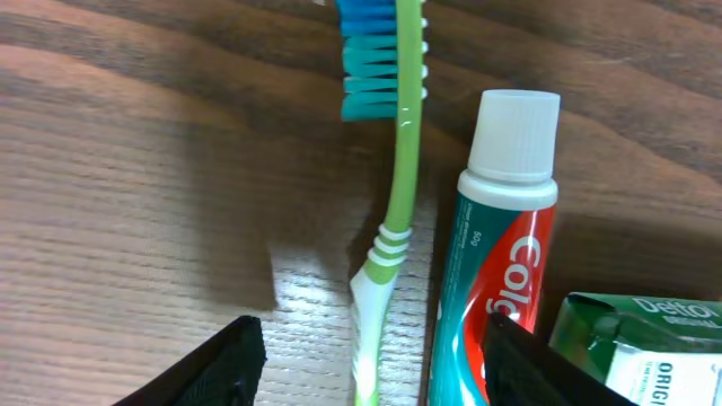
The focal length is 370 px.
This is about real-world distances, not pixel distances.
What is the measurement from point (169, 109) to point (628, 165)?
0.118 m

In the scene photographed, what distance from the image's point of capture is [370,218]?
0.098m

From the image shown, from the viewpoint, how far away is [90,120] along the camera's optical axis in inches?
3.41

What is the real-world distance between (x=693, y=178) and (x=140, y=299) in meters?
0.157

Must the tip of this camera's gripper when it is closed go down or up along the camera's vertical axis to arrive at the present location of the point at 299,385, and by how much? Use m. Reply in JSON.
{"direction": "down", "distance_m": 0.024}

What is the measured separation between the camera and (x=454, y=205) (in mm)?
98

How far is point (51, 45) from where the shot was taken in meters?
0.081

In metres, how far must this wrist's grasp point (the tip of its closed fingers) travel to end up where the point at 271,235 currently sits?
0.035

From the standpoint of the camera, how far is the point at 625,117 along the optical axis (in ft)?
0.304

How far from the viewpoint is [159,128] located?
8.8 centimetres

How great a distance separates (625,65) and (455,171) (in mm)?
48

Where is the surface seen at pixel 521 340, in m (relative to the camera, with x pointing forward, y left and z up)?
(0.076, -0.033, -0.029)

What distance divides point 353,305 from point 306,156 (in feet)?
0.150

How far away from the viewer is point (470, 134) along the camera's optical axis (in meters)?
0.092

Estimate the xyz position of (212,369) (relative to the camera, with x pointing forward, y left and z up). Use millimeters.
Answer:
(67, 28, -30)

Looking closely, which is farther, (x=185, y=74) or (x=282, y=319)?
(x=282, y=319)

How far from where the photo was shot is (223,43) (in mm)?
83

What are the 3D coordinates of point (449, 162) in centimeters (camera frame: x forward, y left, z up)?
(9.4, -2.2, 1.1)

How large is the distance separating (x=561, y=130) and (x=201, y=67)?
3.51 inches

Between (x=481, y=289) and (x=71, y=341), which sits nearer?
(x=481, y=289)

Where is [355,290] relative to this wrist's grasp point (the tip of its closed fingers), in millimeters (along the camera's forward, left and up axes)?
(0, 1, 11)

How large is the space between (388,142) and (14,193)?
3.76 inches

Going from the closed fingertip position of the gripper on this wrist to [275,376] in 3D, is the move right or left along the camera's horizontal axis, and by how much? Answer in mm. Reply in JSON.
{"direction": "left", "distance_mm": 26}

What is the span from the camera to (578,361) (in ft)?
0.303
